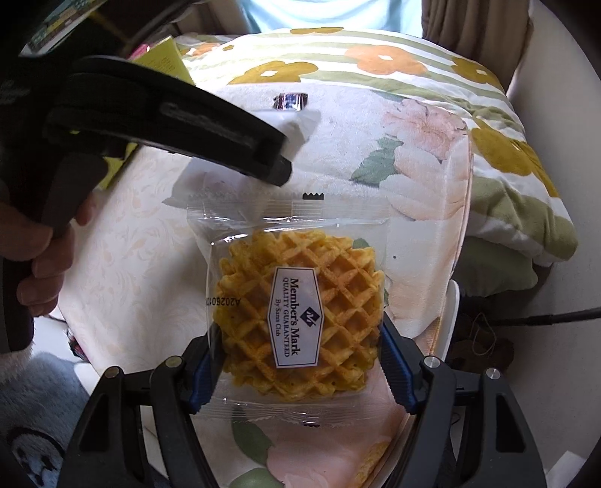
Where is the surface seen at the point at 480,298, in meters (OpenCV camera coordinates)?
(0.441, 0.104, 0.433)

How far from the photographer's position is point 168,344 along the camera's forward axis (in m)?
0.15

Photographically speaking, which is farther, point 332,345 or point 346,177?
point 346,177

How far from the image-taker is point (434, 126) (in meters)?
0.18

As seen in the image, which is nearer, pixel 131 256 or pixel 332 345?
pixel 332 345

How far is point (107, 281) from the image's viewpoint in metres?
0.18

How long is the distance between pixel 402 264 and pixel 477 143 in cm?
38.5

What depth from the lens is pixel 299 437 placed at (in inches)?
4.63

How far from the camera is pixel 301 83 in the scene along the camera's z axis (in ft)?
0.76

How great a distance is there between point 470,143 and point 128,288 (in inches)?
14.03

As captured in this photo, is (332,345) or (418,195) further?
(418,195)

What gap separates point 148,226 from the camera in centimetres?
19.3

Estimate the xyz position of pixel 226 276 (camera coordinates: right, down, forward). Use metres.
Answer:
(-0.032, 0.008, 0.094)

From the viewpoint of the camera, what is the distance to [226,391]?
0.409 feet

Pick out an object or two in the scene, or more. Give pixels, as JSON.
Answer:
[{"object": "clear-wrapped waffle", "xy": [300, 315]}]

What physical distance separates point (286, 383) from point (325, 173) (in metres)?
0.15

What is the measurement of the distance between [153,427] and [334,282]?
20.0cm

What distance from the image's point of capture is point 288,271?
92 millimetres
